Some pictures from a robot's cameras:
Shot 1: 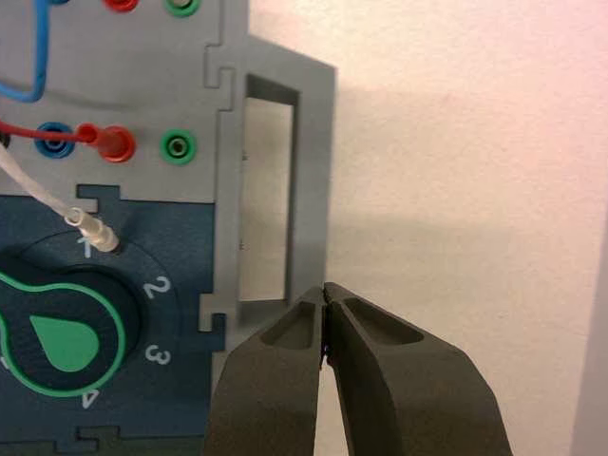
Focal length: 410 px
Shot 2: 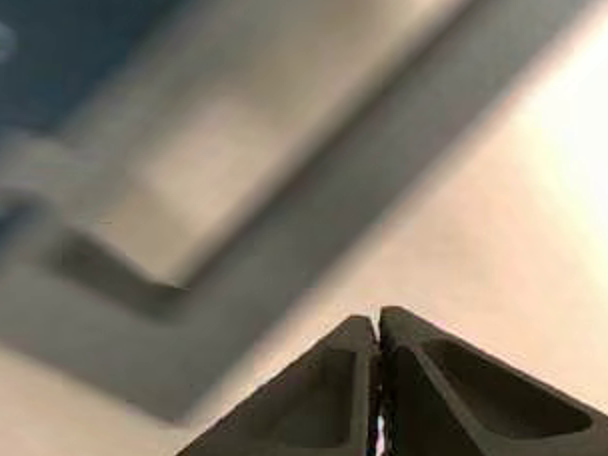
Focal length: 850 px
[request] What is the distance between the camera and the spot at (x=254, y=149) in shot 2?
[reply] about 22.1cm
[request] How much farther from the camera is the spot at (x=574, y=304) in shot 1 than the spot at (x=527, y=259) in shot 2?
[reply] 4.3cm
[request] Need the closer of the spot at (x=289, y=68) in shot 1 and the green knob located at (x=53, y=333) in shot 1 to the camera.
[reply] the green knob located at (x=53, y=333) in shot 1
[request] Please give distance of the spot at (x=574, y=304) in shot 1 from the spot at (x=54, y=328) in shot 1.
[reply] about 31.1cm
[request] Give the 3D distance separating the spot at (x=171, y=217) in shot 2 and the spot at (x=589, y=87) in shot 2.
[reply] about 12.0cm
